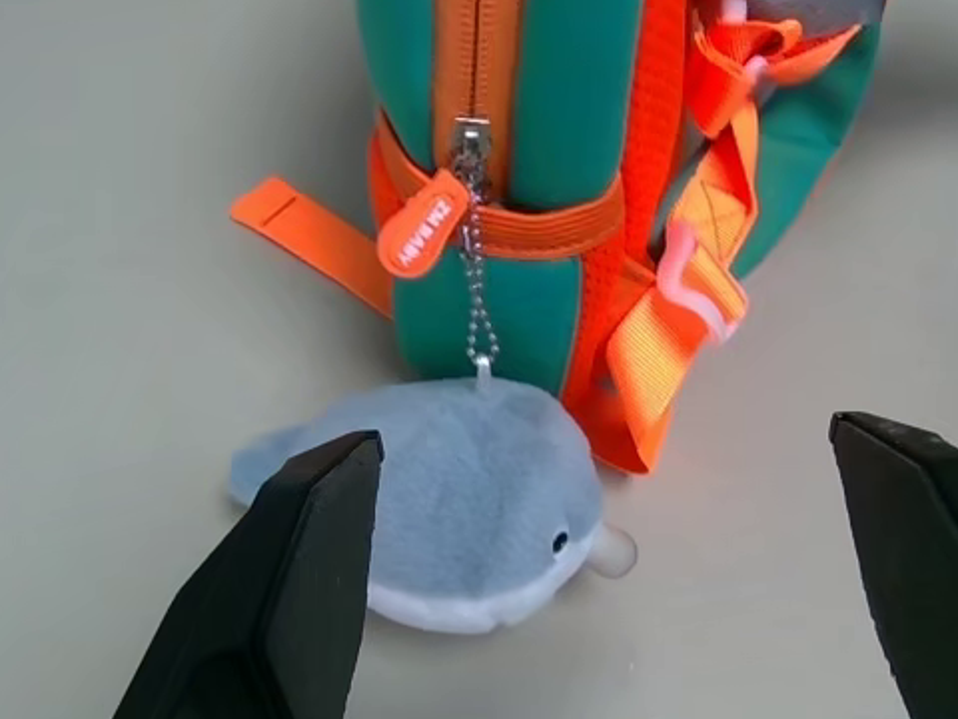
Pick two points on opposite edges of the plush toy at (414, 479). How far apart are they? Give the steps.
True size ≈ 7.5 cm
Edge pixels: (375, 390), (482, 631)
Size in pixels = sqrt((482 - 375)^2 + (631 - 390)^2) = 264 px
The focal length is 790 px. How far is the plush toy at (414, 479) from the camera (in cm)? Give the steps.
Distance = focal length * true size / size in pixels = 790 * 7.5 / 264 = 22.4 cm
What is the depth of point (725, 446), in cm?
28.3
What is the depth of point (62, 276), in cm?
26.1
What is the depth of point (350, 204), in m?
0.30
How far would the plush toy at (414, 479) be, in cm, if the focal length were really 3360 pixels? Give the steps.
Distance = focal length * true size / size in pixels = 3360 * 7.5 / 264 = 95.5 cm
